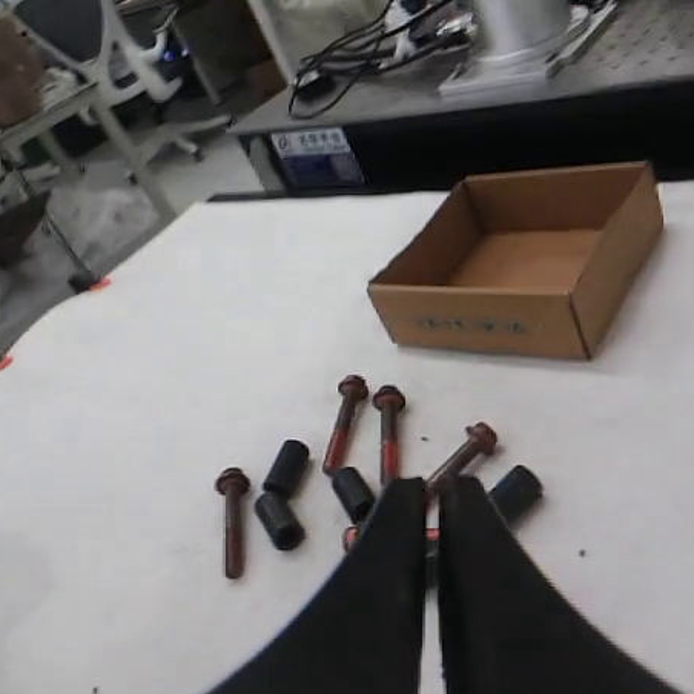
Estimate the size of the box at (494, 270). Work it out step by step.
Actual size ≈ 18.2 cm
Endpoints: (371, 281), (649, 257)
Size in the image = √((649 - 371)² + (281 - 257)²) = 279 px
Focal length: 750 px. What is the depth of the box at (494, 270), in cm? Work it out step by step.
Depth = focal length × actual size / size in the image = 750 × 18.2 / 279 = 48.9 cm
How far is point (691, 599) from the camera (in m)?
0.301
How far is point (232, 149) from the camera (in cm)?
327.9
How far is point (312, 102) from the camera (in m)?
0.876
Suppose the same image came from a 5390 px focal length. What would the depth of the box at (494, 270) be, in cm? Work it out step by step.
Depth = focal length × actual size / size in the image = 5390 × 18.2 / 279 = 351.6 cm
